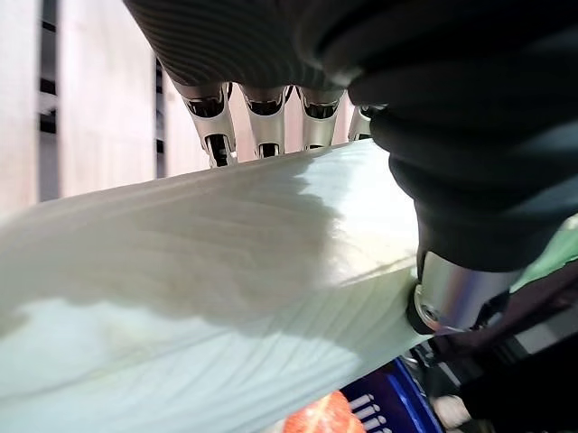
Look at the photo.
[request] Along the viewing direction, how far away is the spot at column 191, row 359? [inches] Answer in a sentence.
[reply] I'd estimate 3.1 inches.
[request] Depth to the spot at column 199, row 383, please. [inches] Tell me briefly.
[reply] Roughly 3.1 inches from the viewpoint.
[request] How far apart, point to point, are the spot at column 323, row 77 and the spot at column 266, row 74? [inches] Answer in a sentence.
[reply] My estimate is 0.6 inches.
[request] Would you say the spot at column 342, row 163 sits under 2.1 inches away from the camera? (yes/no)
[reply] No.
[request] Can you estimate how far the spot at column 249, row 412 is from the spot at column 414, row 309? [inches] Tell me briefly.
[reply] roughly 2.5 inches
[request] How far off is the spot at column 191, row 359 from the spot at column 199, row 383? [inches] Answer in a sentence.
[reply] I'd say 0.3 inches.
